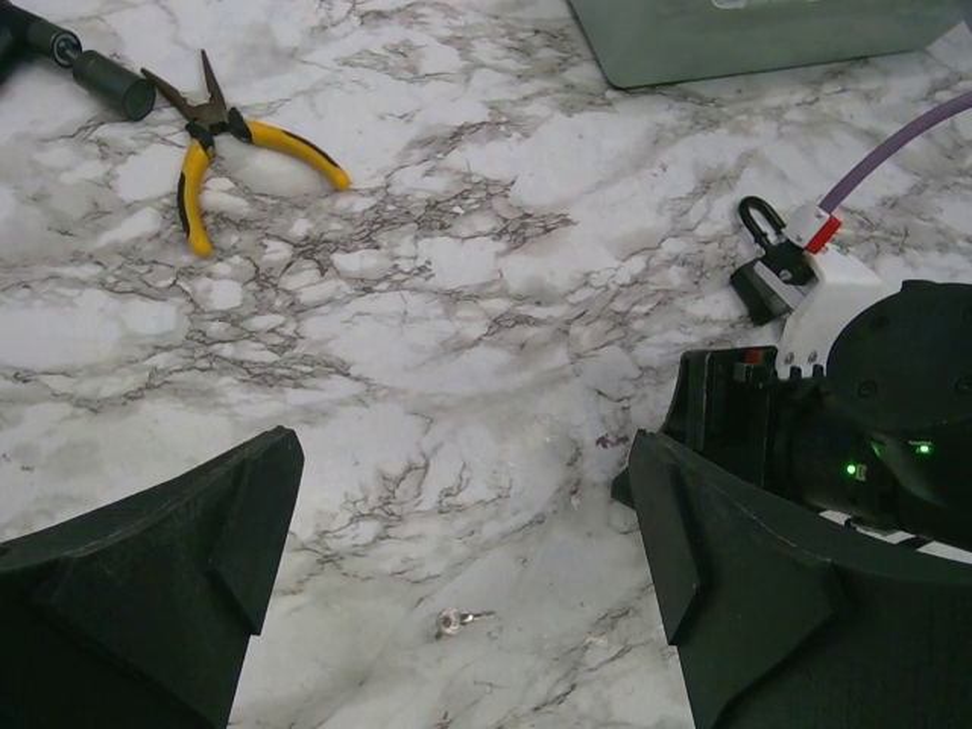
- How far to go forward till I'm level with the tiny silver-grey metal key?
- 3.1cm from the fingertips.
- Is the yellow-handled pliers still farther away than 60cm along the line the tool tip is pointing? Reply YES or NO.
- NO
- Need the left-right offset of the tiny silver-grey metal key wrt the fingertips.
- Roughly 1.8cm to the left.
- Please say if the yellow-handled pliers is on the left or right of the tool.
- For the yellow-handled pliers, it's left.
